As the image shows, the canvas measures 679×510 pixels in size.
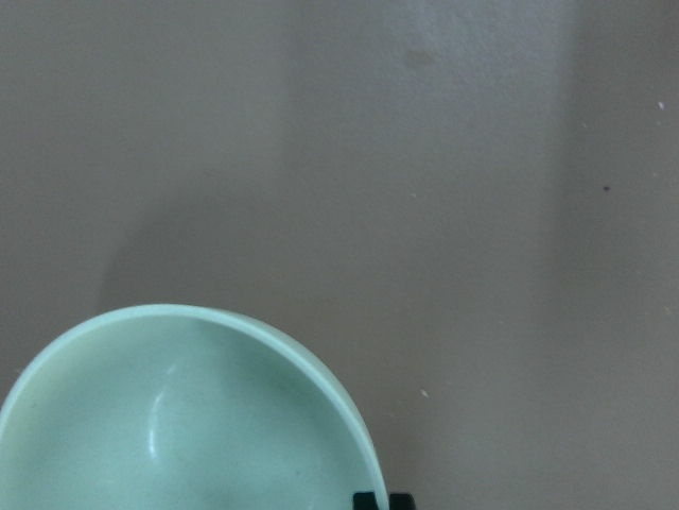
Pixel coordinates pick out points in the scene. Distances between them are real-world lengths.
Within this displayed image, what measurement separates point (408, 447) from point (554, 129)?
0.530 ft

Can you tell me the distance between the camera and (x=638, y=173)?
220mm

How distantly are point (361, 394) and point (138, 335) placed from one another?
0.103 m

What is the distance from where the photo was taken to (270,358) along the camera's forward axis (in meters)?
0.203

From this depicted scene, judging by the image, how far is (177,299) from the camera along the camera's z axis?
24.0cm

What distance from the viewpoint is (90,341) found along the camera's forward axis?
0.609ft

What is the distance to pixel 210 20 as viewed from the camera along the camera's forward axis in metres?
0.236

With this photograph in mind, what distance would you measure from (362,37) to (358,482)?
19.5cm

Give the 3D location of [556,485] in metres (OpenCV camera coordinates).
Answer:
(0.099, 0.106, 0.225)

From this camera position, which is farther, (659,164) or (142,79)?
(142,79)

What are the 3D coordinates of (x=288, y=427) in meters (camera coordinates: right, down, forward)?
(-0.022, 0.071, 0.200)

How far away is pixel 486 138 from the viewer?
8.88 inches

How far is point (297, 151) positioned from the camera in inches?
9.18

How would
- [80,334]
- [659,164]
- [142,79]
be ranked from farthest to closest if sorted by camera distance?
[142,79]
[659,164]
[80,334]

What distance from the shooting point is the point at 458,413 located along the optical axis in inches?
9.00

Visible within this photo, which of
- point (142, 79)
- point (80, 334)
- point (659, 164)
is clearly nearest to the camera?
point (80, 334)

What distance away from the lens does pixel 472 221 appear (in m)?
0.227

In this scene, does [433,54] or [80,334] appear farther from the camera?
[433,54]

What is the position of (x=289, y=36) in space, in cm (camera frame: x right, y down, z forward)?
(-2.5, -10.3, 23.3)

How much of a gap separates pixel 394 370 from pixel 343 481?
5.6cm

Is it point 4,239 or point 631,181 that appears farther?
point 4,239

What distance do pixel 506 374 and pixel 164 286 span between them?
0.551 ft

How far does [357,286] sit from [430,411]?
6.8 centimetres
